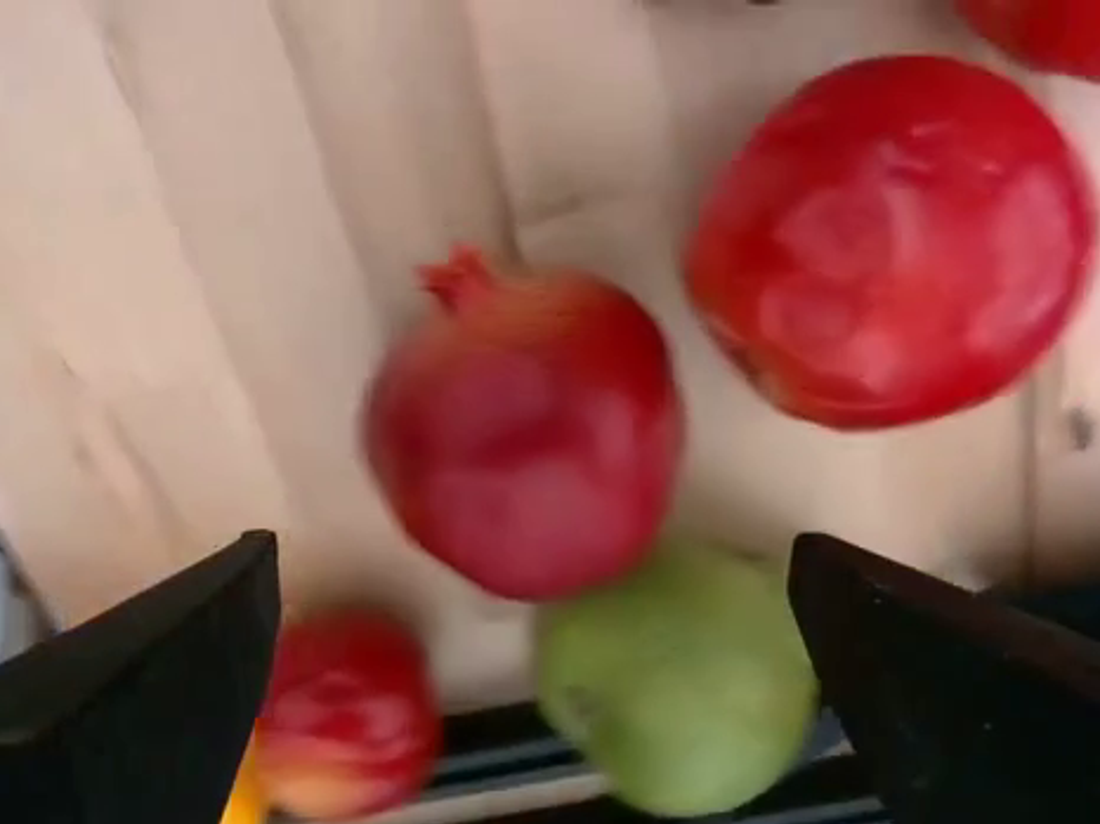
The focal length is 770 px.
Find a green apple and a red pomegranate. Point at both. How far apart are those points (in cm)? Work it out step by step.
Green apple: pixel (678, 681), depth ≈ 18.6 cm
Red pomegranate: pixel (525, 430), depth ≈ 15.0 cm
Gap across the image ≈ 7.2 cm
Depth gap = 18.6 − 15.0 = 3.6 cm
Total distance = √(gap across the image² + depth gap²) = √(7.2² + 3.6²) = 8.0 cm
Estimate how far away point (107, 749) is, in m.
0.06
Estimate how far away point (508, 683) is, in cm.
26.7
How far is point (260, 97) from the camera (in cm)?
19.0
